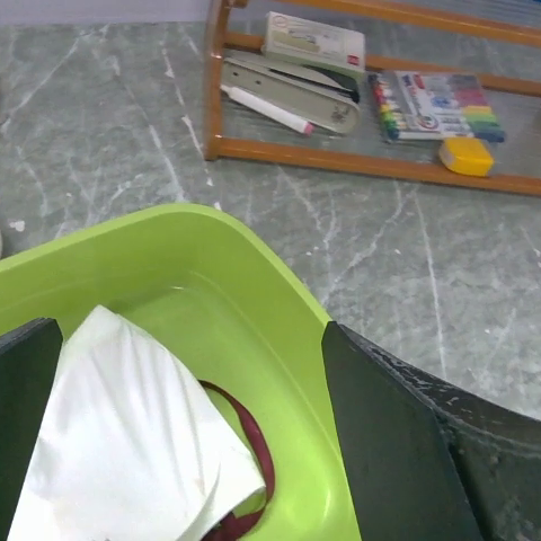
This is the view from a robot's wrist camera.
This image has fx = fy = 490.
To center on the white cloth at x=129, y=452, the arm must translate left.
Only counting the approach direction, the dark red strap at x=257, y=441 is forward of the fingertip plane by 1.9 inches.
The axial distance from the jaws to the white cloth at x=129, y=452 is 0.7 inches.
The arm's lateral step to align the jaws with the dark red strap at x=257, y=441 is 1.6 inches to the right.
